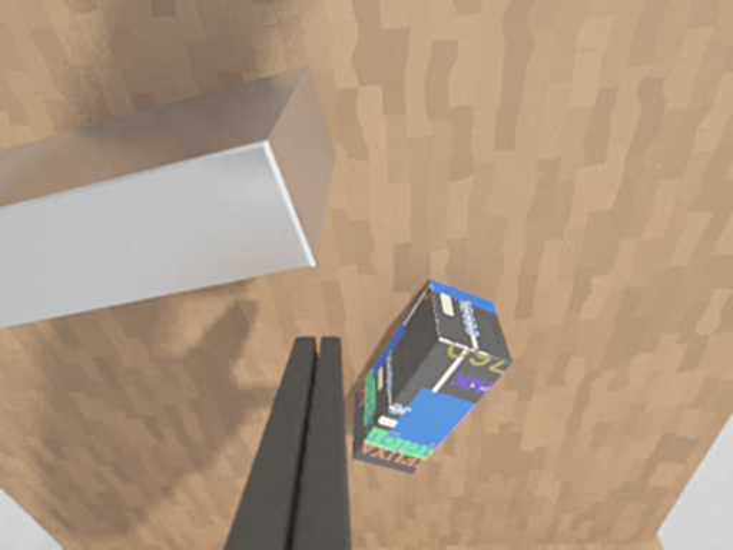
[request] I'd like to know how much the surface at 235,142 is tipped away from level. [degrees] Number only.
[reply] 89
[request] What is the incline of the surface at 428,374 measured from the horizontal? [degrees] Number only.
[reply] 0
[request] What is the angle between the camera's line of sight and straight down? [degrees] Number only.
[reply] 36
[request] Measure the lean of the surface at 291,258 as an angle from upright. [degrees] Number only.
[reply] 90
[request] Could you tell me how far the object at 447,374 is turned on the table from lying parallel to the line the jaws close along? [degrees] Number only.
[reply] 67
